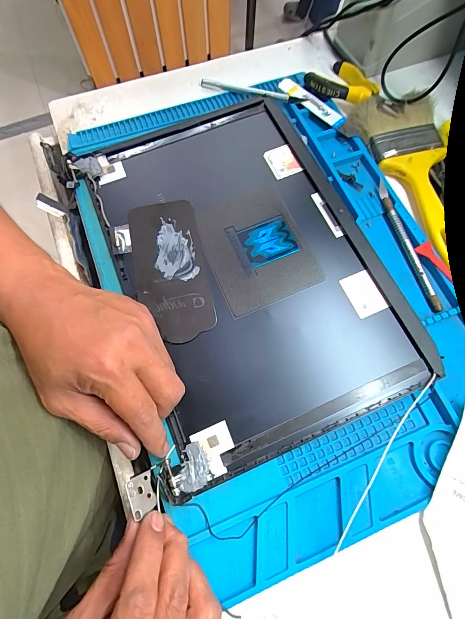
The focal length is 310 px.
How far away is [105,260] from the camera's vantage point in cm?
31.8

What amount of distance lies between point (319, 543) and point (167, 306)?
228mm

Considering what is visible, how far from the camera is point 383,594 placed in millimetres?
231

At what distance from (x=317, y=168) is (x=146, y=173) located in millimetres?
190

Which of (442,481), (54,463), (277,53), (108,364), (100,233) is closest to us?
(108,364)

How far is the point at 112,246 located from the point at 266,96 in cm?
25.3

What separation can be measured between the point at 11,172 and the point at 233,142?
1.46 m

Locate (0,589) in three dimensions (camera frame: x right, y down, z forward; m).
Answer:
(-0.123, 0.148, 0.165)

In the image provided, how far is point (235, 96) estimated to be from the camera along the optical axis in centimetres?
38.3

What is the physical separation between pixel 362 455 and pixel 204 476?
0.13 m

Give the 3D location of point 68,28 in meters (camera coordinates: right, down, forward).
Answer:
(-0.790, -1.356, 1.511)

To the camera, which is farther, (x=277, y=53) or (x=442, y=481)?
(x=277, y=53)

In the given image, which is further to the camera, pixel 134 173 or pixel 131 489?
pixel 134 173

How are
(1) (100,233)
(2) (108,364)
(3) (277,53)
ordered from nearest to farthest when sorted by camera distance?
(2) (108,364)
(1) (100,233)
(3) (277,53)

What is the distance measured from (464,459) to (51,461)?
313mm

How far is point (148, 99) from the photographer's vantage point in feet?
1.30

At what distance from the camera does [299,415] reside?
263mm

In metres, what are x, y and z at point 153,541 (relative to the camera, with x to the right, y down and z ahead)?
(-0.052, 0.153, 0.207)

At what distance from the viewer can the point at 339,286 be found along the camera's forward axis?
11.84 inches

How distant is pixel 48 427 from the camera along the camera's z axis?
0.22 metres

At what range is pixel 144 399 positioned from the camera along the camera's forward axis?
21.7 cm

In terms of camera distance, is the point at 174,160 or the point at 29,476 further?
the point at 174,160

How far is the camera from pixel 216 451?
25.6 centimetres
